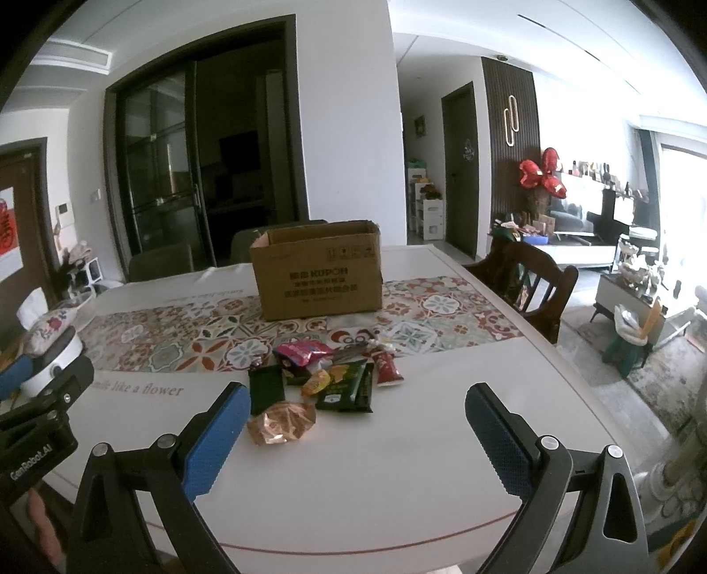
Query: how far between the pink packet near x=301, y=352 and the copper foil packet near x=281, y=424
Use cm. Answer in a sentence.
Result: distance from the pink packet near x=301, y=352 to the copper foil packet near x=281, y=424 is roughly 13.0 cm
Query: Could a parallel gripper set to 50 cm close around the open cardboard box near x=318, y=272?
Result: yes
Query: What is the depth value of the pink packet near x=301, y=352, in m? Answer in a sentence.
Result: The pink packet near x=301, y=352 lies at roughly 0.378 m from the camera.
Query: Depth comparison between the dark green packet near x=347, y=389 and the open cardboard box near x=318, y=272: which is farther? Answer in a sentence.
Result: Comparing how far the dark green packet near x=347, y=389 and the open cardboard box near x=318, y=272 are from the camera, the farther is the open cardboard box.
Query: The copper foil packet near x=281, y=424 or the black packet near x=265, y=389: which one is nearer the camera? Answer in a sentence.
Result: Between the black packet near x=265, y=389 and the copper foil packet near x=281, y=424, the nearer to the camera turns out to be the copper foil packet.
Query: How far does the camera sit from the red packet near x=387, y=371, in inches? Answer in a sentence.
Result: From where the picture was taken, the red packet near x=387, y=371 is about 13.6 in away.
